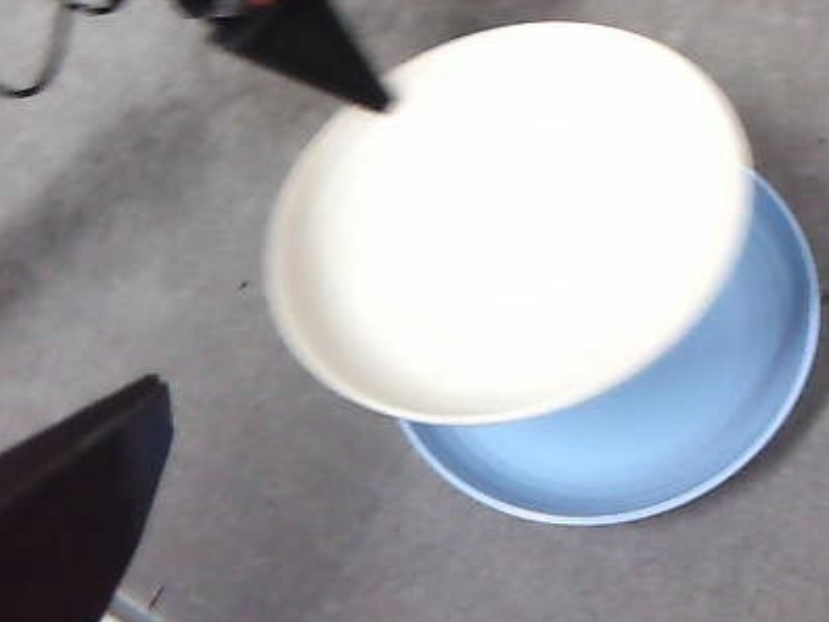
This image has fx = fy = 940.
Please give distance of the blue plate at <633, 453> from the white plate at <497, 243>. Answer in a sentence.
=> The straight-line distance between the blue plate at <633, 453> and the white plate at <497, 243> is 10.8 cm.
Not the length, the width: how wide is the white plate at <497, 243>? Tell me briefly.
=> The white plate at <497, 243> is roughly 19.8 cm across.
